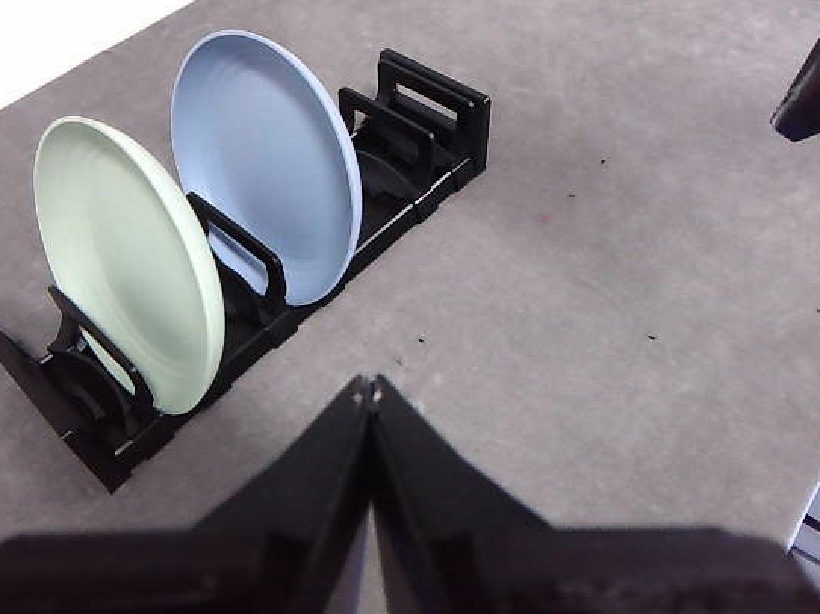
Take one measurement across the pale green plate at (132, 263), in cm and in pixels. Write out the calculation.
True span ~ 19.0 cm
Opposite edges: (48, 130), (207, 385)
Apparent span = sqrt((207 - 48)**2 + (385 - 130)**2) = 301 px
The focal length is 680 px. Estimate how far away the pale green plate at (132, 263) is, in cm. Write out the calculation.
Depth = focal length * true span / apparent span = 680 * 19.0 / 301 = 42.9 cm
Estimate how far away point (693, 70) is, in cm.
68.0
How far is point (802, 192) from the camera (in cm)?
56.8
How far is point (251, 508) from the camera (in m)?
0.083
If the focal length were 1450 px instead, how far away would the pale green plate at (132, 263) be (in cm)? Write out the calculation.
Depth = focal length * true span / apparent span = 1450 * 19.0 / 301 = 91.5 cm
